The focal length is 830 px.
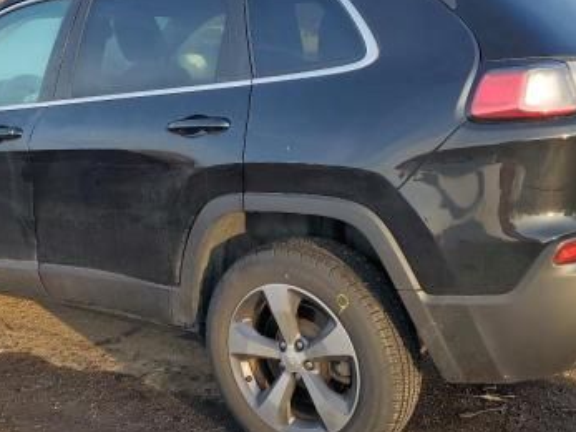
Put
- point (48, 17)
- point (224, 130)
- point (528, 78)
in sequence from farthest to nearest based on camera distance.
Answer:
point (48, 17) → point (224, 130) → point (528, 78)

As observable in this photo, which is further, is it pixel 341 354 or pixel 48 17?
pixel 48 17

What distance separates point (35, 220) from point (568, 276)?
7.24ft

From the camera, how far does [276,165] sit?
275 centimetres

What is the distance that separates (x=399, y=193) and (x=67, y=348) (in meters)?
2.24

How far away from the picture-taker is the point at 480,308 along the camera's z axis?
8.30 ft

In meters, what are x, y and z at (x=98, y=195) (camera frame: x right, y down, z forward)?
(-0.76, -0.08, 3.26)

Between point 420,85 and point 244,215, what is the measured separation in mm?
813

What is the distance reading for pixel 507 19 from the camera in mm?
2600

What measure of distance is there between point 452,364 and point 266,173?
0.86 meters

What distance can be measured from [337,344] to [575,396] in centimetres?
124

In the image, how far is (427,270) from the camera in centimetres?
257

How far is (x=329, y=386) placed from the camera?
2909 millimetres

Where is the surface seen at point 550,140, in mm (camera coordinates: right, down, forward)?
(748, -216, 2396)

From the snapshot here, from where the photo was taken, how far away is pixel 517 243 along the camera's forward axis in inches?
95.7

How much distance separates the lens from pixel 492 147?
7.89 feet

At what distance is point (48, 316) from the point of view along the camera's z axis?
4.53m

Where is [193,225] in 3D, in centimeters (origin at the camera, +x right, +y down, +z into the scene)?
(-35, 3, 304)

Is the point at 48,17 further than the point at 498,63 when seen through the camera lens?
Yes

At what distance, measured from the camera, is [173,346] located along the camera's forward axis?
13.4 feet

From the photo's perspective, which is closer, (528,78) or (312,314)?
(528,78)

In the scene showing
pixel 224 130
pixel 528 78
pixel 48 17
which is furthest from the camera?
pixel 48 17

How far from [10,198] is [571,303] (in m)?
2.37
